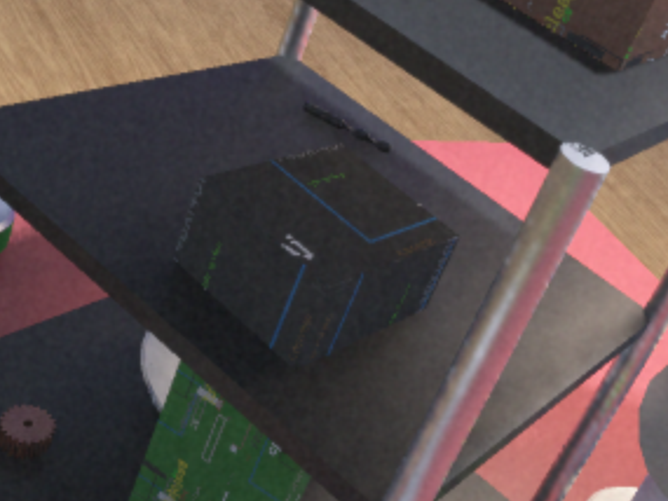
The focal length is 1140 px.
[request] The box located at (312, 251) closer than 100 centimetres to the lens?
[reply] yes
[request] How far away from the viewer does the spot at pixel (73, 469) sit, in centimetres? No need to be exact. Answer in a sentence.
[reply] From the viewpoint of this photo, the spot at pixel (73, 469) is 80 centimetres away.
[request] I'd like the distance from the camera to the spot at pixel (301, 328). Use centimetres. No need to be exact. Answer in a sentence.
[reply] The distance from the camera to the spot at pixel (301, 328) is 60 centimetres.
[request] The spot at pixel (22, 450) is how far from the camera, in centimetres? No need to be exact. Answer in a sentence.
[reply] Seen from the camera, the spot at pixel (22, 450) lies at a depth of 79 centimetres.
[request] What distance is the spot at pixel (99, 268) from the camera at, in centimetres? No need to be exact. Answer in a sentence.
[reply] The picture puts the spot at pixel (99, 268) at a depth of 64 centimetres.
[request] distance camera the spot at pixel (24, 406)
Use centimetres. No need to be exact. Answer in a sentence.
[reply] Relative to the camera, the spot at pixel (24, 406) sits at a depth of 81 centimetres.
[request] Has the spot at pixel (542, 497) got more than 40 centimetres of space between it and the camera?
[reply] yes
